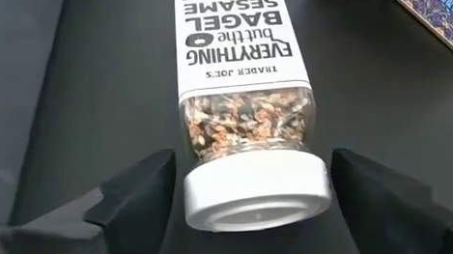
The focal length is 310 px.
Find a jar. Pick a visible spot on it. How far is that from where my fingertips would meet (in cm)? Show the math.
Where the fingertips would meet: pixel (252, 167), depth ~ 11.0 cm
Jar: pixel (256, 180), depth ~ 7.9 cm
Ahead = object depth - fingertip depth = 7.9 - 11.0 = -3.1 cm
Right of the fingertips ~ -0.2 cm
Down from the fingertips ~ -0.2 cm
Total distance = sqrt(ahead**2 + right**2 + down**2) = sqrt((-3.1)**2 + (-0.2)**2 + (-0.2)**2) = 3.1 cm
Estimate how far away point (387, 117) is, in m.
0.135
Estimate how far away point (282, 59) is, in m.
0.099
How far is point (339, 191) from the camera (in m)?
0.100
